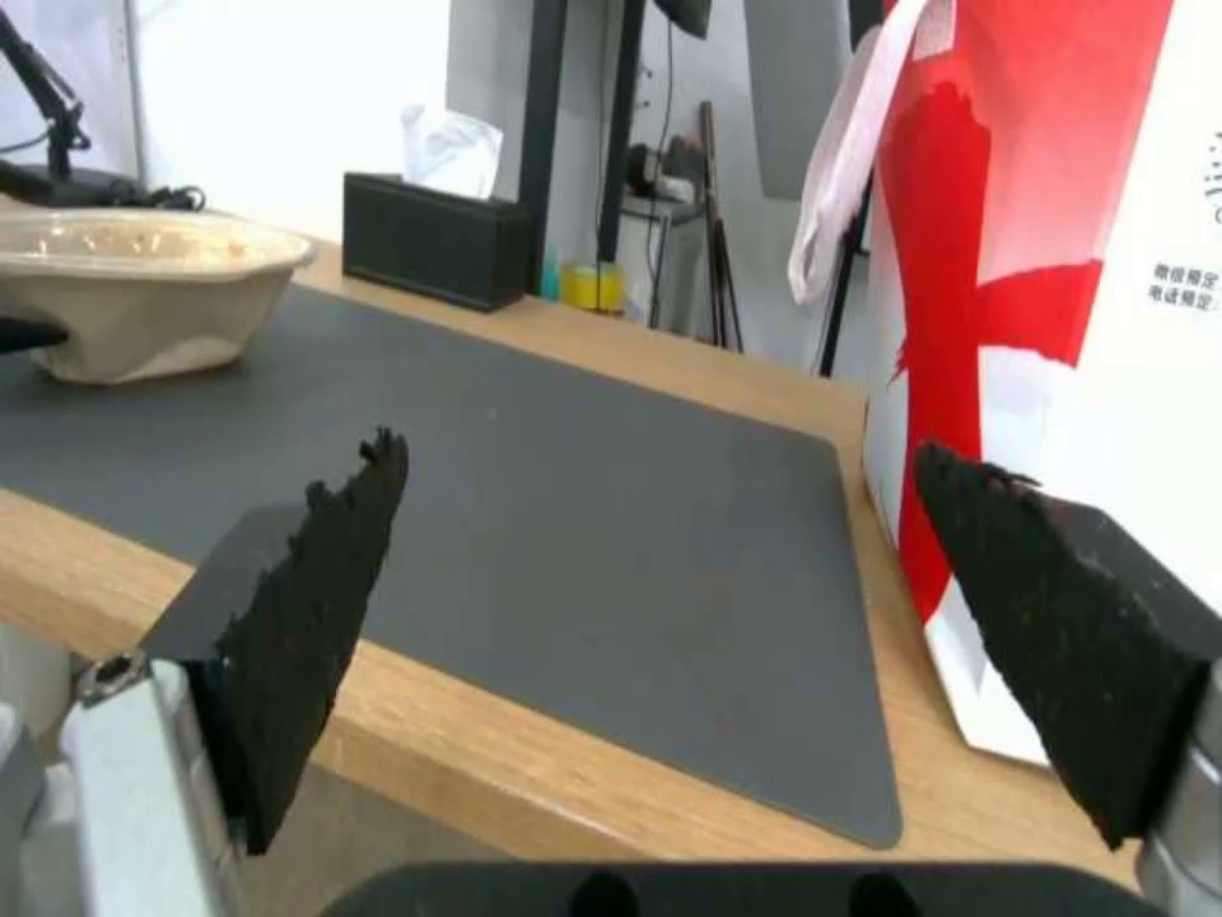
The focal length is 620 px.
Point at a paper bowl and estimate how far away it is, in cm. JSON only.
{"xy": [154, 291], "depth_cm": 40.2}
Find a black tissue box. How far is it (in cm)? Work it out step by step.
Pixel: (447, 246)
Endpoints: (344, 222), (530, 264)
Span in pixels = √((530 − 344)² + (264 − 222)²) = 191 px
True span ≈ 24.2 cm
Depth = focal length × true span ÷ span in pixels = 620 × 24.2 ÷ 191 = 78.6 cm
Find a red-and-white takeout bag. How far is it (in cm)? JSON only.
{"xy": [1038, 138], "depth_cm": 23.6}
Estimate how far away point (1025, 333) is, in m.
0.245
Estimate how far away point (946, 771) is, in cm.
27.4
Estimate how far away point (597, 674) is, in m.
0.287
